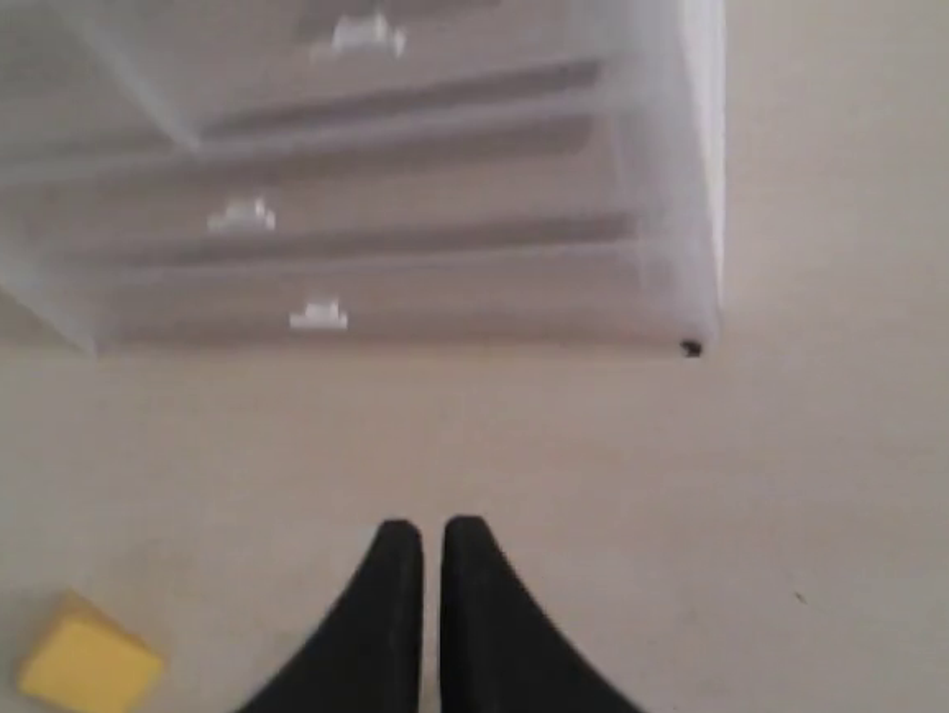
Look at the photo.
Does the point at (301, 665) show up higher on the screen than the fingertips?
no
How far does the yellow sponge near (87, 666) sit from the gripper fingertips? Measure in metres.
0.27 metres
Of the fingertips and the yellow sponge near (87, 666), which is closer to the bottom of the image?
the yellow sponge near (87, 666)
